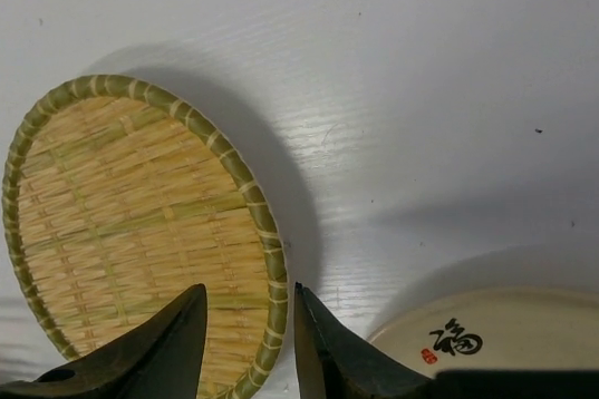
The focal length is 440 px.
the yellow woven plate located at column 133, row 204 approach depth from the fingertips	7 cm
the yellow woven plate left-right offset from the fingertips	Left by 6 cm
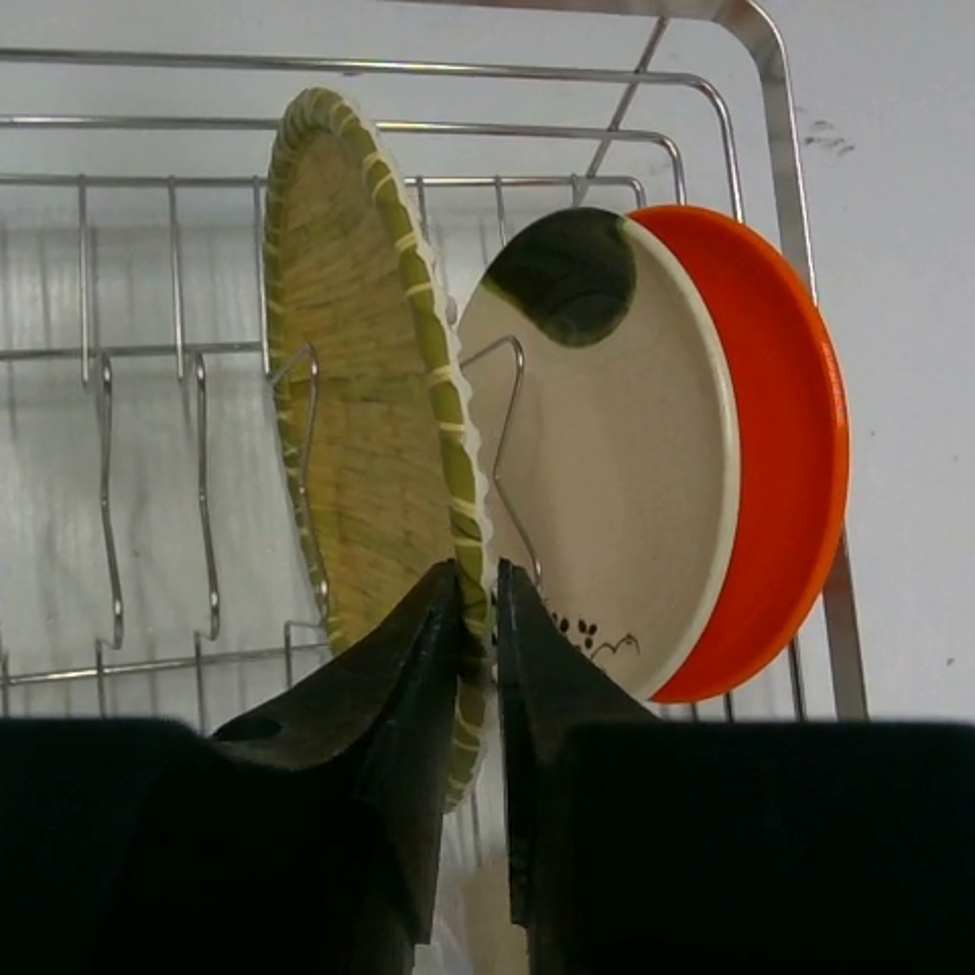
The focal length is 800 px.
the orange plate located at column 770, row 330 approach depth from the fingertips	8 cm
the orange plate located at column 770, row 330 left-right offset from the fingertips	Right by 7 cm
